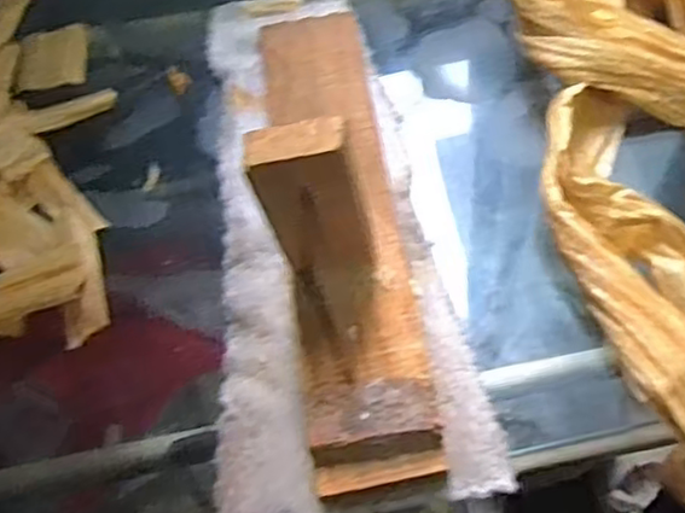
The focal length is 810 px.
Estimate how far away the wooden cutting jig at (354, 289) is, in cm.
38.8
